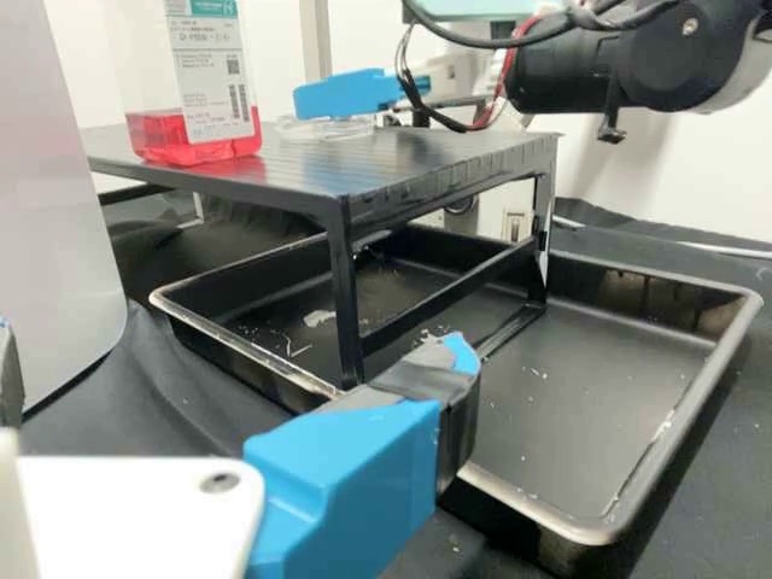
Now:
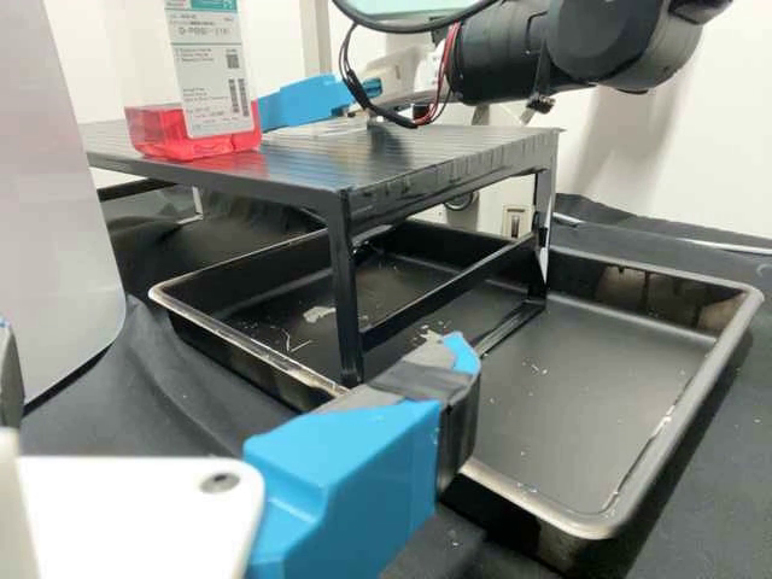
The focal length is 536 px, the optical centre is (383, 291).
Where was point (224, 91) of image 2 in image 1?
[225, 96]
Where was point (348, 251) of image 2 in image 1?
[347, 256]
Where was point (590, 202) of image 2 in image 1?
[590, 205]
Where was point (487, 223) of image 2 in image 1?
[487, 228]
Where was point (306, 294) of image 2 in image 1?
[307, 299]
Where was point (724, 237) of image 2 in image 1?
[724, 240]
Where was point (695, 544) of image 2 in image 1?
[695, 549]
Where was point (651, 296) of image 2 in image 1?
[651, 300]
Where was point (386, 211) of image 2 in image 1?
[386, 217]
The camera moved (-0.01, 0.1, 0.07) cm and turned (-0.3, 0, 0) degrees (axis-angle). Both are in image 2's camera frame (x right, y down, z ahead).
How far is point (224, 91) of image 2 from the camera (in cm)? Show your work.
Same point in image 1: (225, 96)
Lens distortion: small
Without the rotation = (225, 96) rotated by (0.3, 0, 0) degrees = (225, 93)
Disparity in y = 93 - 91 = 2 px, too small to triangulate
Depth ≈ 36.3 cm
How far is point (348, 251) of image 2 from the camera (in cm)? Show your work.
Same point in image 1: (347, 256)
Lens distortion: small
Without the rotation = (347, 256) rotated by (0.3, 0, 0) degrees = (347, 253)
Disparity in y = 253 - 251 = 2 px, too small to triangulate
Depth ≈ 25.9 cm
